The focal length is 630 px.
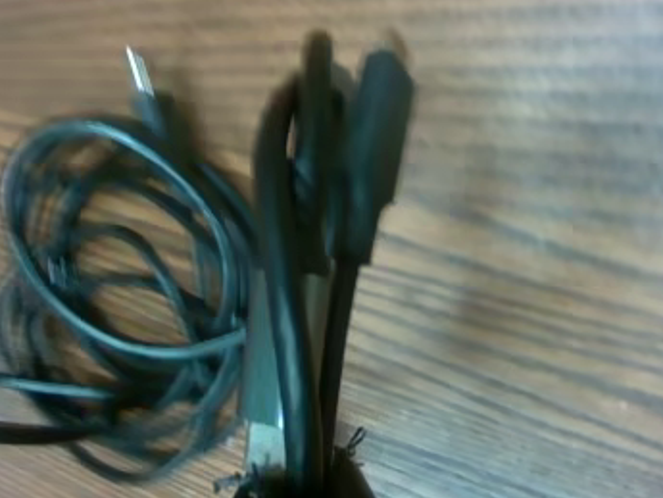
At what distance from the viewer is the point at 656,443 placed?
159mm

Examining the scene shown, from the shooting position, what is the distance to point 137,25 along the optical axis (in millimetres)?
213

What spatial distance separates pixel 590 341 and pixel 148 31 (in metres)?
0.170

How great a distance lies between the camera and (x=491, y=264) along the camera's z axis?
0.173m

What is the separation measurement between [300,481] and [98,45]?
191 mm

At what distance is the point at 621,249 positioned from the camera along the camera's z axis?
0.160 metres

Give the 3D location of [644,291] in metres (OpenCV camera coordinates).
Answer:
(0.079, 0.011, 0.159)

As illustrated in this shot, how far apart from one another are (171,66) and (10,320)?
4.79 inches

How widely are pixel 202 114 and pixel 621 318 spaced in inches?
5.50

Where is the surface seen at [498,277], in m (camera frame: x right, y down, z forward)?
(0.046, 0.008, 0.172)

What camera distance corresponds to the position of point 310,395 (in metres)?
0.079

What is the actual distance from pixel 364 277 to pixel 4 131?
0.157 meters

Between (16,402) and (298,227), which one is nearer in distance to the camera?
(298,227)

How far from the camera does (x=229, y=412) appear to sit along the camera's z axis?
8.16 inches

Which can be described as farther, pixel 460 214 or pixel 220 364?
pixel 220 364

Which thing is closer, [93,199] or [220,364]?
[220,364]

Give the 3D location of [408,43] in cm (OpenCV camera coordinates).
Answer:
(2.2, -5.8, 17.8)

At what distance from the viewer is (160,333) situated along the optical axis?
0.712 feet

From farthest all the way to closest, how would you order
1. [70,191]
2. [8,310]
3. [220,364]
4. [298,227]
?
1. [8,310]
2. [70,191]
3. [220,364]
4. [298,227]

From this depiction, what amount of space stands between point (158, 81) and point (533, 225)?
5.15 inches

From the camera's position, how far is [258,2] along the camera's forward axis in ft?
0.641

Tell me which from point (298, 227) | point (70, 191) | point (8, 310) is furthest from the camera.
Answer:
point (8, 310)

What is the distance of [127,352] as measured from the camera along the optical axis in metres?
0.211
